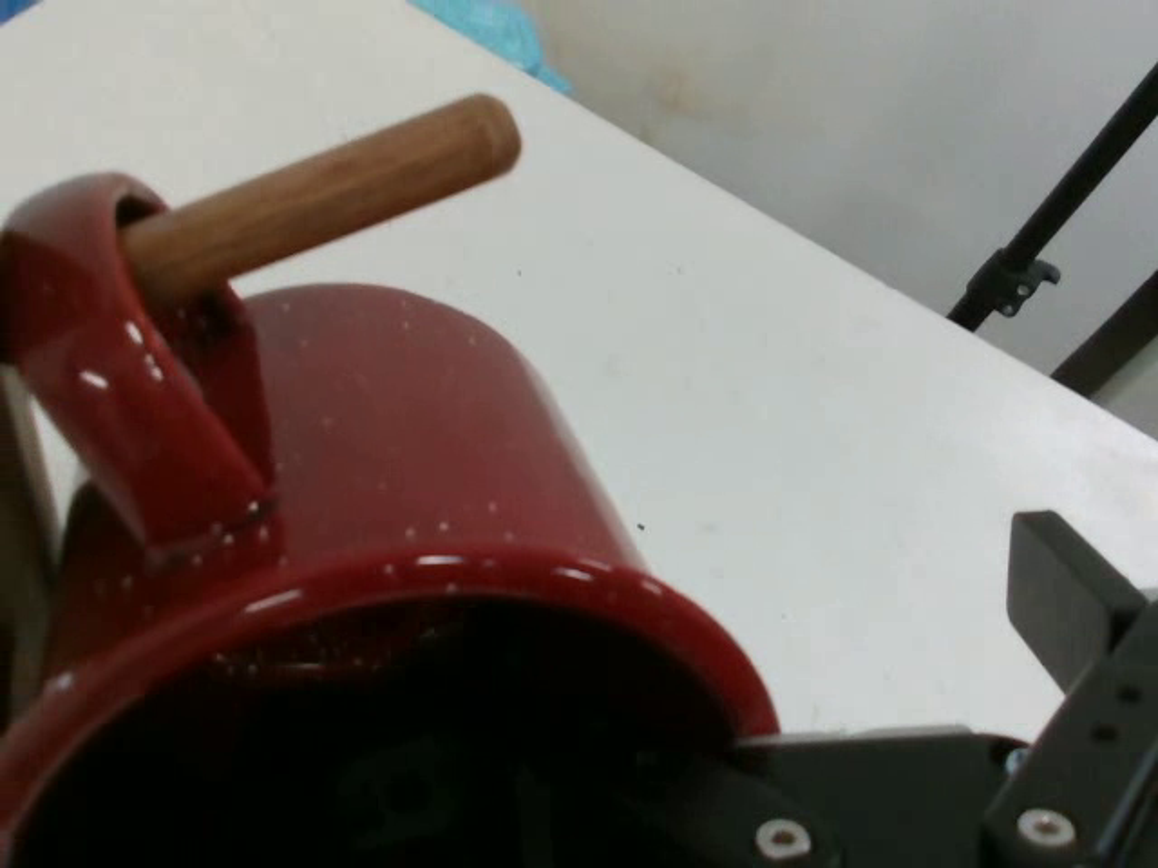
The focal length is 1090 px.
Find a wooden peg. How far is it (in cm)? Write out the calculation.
Location: (324, 190)
Opposite edges: (135, 270), (514, 123)
Span in pixels = sqrt((514 - 135)**2 + (270 - 123)**2) = 407 px
True span ~ 4.5 cm
Distance from the camera = focal length * true span / span in pixels = 1090 * 4.5 / 407 = 12.1 cm
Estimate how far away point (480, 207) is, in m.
0.518
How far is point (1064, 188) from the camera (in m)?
0.652
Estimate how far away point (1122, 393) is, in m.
1.056
